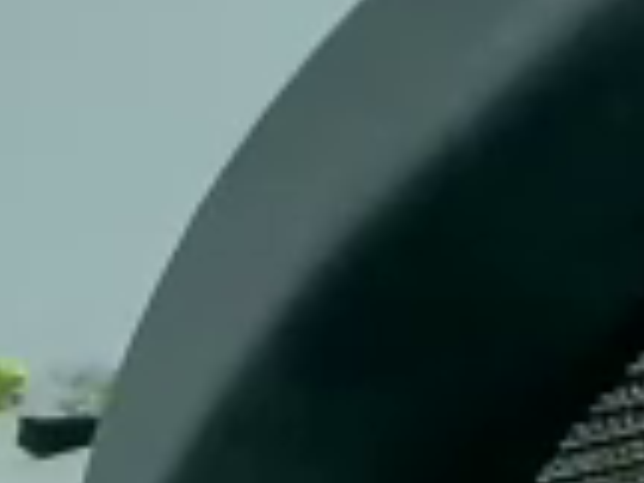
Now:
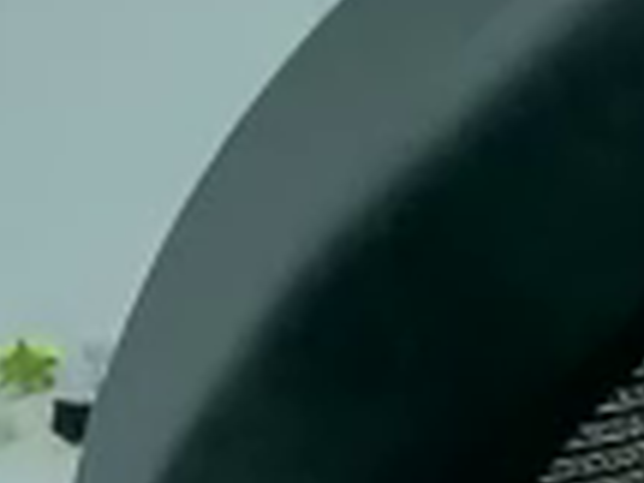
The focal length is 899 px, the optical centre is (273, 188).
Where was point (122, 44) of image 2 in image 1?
[91, 85]
